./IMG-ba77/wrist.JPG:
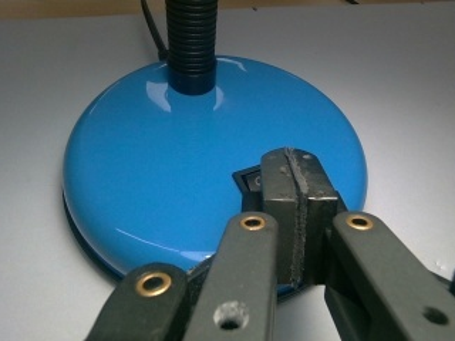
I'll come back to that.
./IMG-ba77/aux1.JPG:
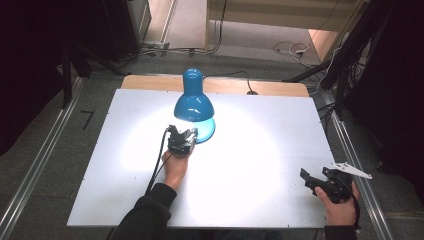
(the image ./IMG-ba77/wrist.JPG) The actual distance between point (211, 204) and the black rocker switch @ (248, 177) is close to 0.7 inches.
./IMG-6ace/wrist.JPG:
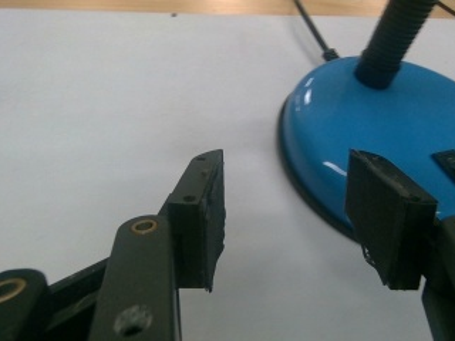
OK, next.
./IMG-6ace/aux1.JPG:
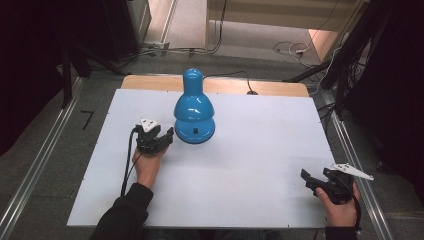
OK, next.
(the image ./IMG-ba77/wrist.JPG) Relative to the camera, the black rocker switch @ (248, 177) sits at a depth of 4.9 inches.
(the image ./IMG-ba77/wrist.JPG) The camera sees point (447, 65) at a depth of 9.6 inches.
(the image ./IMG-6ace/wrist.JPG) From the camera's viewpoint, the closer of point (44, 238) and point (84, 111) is point (44, 238).
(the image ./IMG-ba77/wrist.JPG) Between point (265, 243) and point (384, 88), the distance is 7.9 inches.
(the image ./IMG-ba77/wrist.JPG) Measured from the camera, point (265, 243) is 2.5 inches away.
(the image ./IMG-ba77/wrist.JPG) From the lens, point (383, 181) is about 6.3 inches away.
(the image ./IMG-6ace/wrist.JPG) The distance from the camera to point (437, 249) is 2.6 inches.
